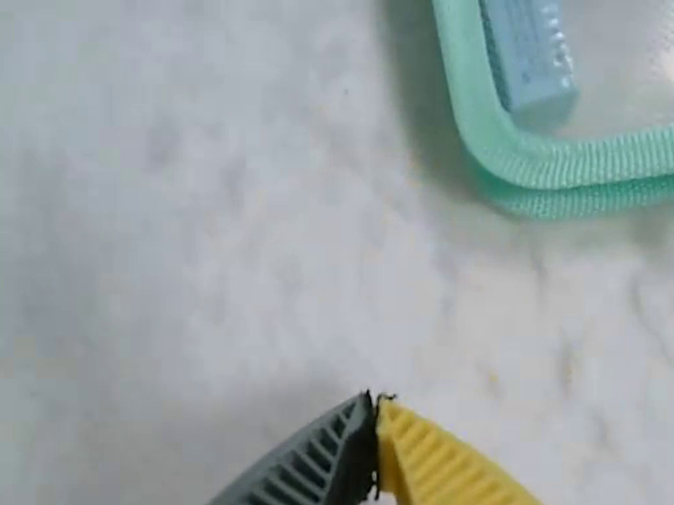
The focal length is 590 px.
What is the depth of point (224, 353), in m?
0.176
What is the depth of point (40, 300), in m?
0.182
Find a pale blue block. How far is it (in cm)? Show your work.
Location: (527, 54)
Opposite edges: (493, 67), (569, 54)
Apparent size = √((569 − 493)² + (67 − 54)²) = 77 px
Real size ≈ 2.2 cm
Distance = focal length × real size ÷ apparent size = 590 × 2.2 ÷ 77 = 16.9 cm
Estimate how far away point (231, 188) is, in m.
0.184
